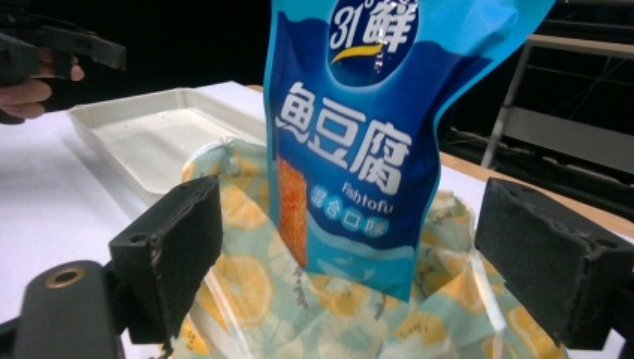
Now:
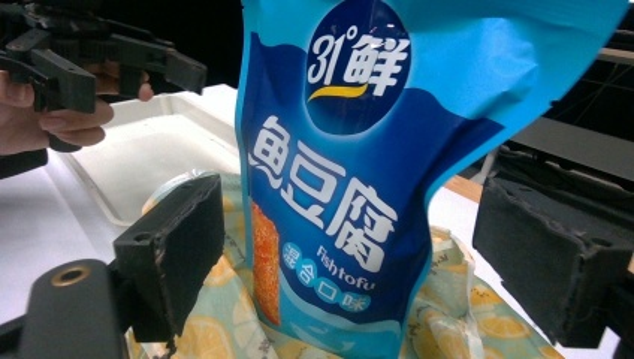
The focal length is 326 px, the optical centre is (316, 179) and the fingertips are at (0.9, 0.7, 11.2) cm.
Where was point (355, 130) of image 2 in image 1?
[373, 81]
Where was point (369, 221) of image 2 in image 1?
[388, 150]
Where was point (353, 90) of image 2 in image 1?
[371, 48]
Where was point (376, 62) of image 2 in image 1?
[389, 24]
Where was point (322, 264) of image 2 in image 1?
[347, 197]
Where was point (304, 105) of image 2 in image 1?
[327, 68]
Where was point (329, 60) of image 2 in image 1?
[350, 27]
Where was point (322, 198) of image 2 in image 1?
[345, 142]
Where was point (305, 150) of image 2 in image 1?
[330, 104]
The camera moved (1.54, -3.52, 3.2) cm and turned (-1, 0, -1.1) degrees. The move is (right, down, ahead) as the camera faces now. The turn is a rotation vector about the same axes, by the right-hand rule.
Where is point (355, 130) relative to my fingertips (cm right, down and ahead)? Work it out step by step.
Match in image 1: (373, 81)
Lens distortion: small
Without the rotation = (373, 81) rotated by (1, 0, 1.1) degrees = (375, 76)
Shift in y = 76 - 130 = -54 px
Pixels from centre = 76 - 179 = -103 px
Depth = (focal length × move down - pixels from centre × move ahead) / shift = (326 × (-3.52) - (-103) × 3.2) / (-54) = (-1147.52 - (-329.6)) / (-54) = -817.92 / (-54) = 15.1 cm
Right of the camera = (x - centre x) × depth / focal length = (355 - 316) × 15.1 / 326 = 1.8 cm
Down from the camera = (y - centre y) × depth / focal length = (130 - 179) × 15.1 / 326 = -2.3 cm
Offset = (right, down, depth) - fingertips = (1.8, -2.3, 15.1) - (0.9, 0.7, 11.2) = (0.9, -3.0, 3.9) cm
Between the fingers? no
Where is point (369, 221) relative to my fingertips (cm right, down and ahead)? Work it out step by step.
Match in image 1: (388, 150)
Lens distortion: small
Without the rotation = (388, 150) rotated by (1, 0, 1.1) degrees = (389, 146)
Shift in y = 146 - 221 = -75 px
Pixels from centre = 146 - 179 = -33 px
Depth = (focal length × move down - pixels from centre × move ahead) / shift = (326 × (-3.52) - (-33) × 3.2) / (-75) = (-1147.52 - (-105.6)) / (-75) = -1041.92 / (-75) = 13.9 cm
Right of the camera = (x - centre x) × depth / focal length = (369 - 316) × 13.9 / 326 = 2.3 cm
Down from the camera = (y - centre y) × depth / focal length = (221 - 179) × 13.9 / 326 = 1.8 cm
Offset = (right, down, depth) - fingertips = (2.3, 1.8, 13.9) - (0.9, 0.7, 11.2) = (1.4, 1.1, 2.7) cm
Between the fingers? no
